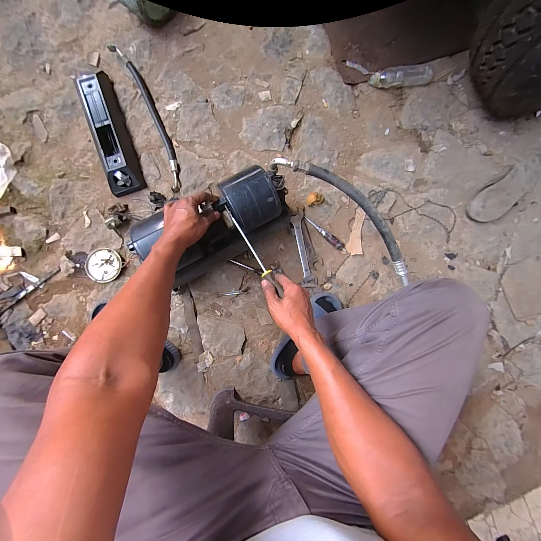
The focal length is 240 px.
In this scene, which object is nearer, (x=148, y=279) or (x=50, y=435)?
(x=50, y=435)

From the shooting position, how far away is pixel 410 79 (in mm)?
795

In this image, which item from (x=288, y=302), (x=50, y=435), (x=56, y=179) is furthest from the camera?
(x=56, y=179)

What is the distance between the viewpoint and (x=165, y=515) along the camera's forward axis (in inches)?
11.26

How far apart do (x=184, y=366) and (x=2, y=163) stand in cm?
83.3

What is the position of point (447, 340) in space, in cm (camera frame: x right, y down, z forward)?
(24.9, 9.8, 34.1)

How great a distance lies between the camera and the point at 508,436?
769 mm

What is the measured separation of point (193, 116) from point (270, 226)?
482mm

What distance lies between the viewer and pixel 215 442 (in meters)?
0.365

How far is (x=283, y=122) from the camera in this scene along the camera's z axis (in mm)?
789

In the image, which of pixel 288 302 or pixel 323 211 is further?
pixel 323 211

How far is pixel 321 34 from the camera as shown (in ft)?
2.649

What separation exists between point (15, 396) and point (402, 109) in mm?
1138

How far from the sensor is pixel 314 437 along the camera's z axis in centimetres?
39.2

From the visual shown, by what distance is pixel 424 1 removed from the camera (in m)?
0.708

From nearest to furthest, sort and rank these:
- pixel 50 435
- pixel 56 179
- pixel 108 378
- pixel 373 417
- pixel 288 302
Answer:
pixel 50 435 < pixel 108 378 < pixel 373 417 < pixel 288 302 < pixel 56 179

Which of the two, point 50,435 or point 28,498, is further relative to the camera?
point 50,435

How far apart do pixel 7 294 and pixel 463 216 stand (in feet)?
4.827

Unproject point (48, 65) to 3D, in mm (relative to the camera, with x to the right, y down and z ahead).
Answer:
(-711, -657, 774)

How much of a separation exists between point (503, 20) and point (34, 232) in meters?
1.316

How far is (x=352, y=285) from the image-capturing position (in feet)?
2.629

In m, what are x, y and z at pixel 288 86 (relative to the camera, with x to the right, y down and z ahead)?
(0.061, -0.612, 0.805)

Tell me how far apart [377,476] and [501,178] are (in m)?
0.926
